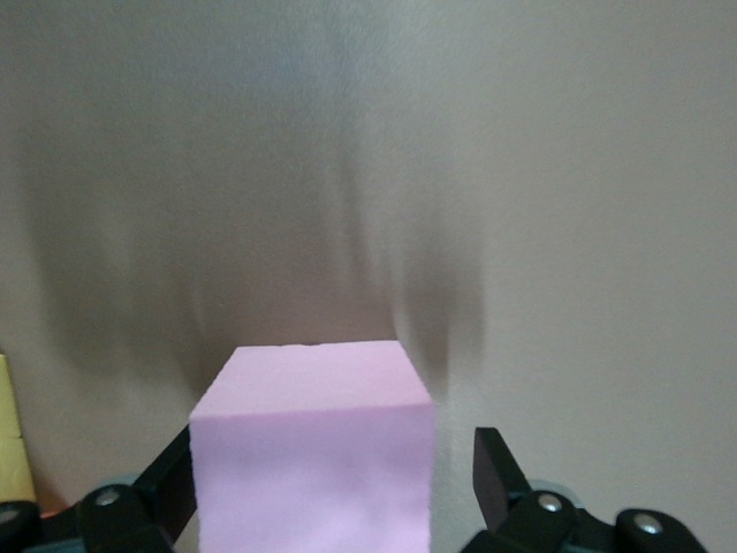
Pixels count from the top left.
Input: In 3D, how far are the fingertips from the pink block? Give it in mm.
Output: 60 millimetres.
